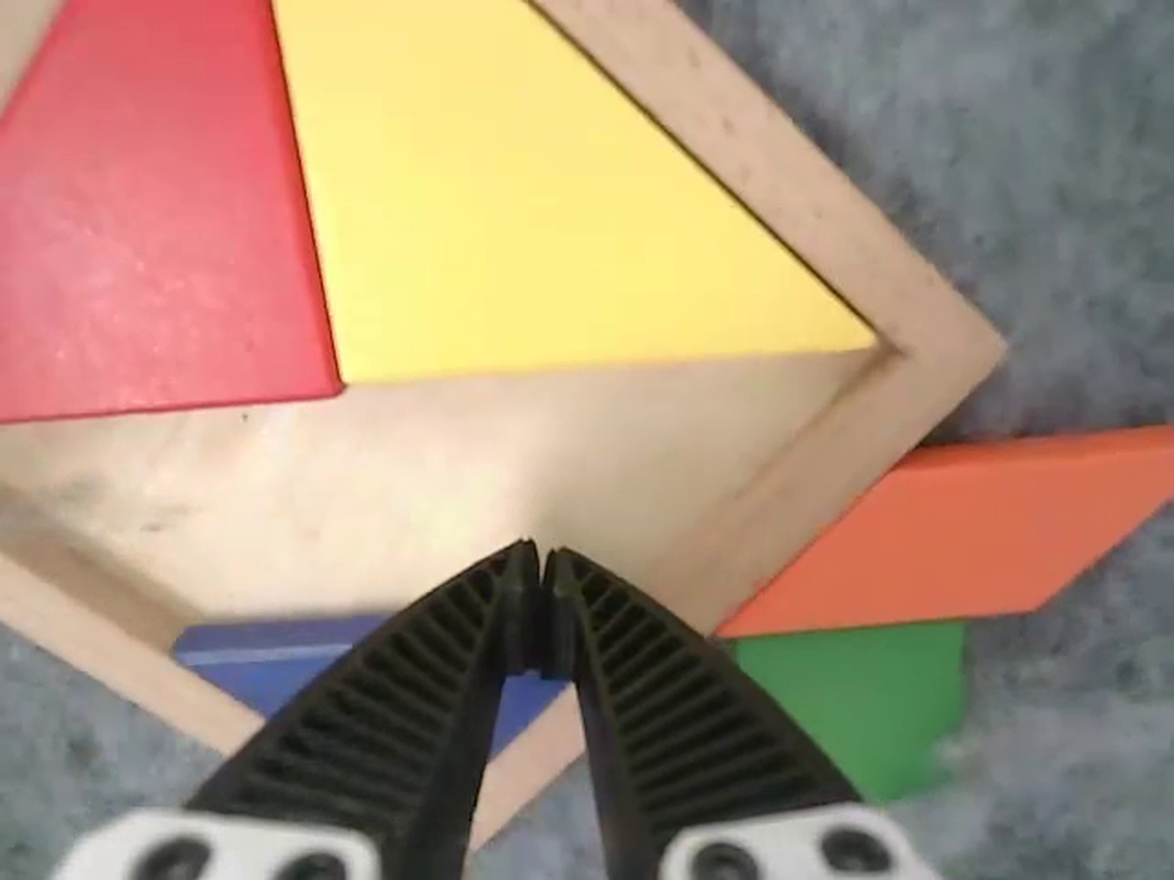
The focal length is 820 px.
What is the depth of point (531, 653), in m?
0.116
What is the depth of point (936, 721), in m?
0.128
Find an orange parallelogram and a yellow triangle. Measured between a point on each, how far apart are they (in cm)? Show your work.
Orange parallelogram: at (952, 534), depth ≈ 11.7 cm
Yellow triangle: at (534, 200), depth ≈ 10.3 cm
Difference in the image plane ≈ 7.2 cm
Depth difference = 11.7 − 10.3 = 1.4 cm
Distance = √(difference in the image plane² + depth difference²) = √(7.2² + 1.4²) = 7.3 cm
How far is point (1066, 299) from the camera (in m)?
0.114
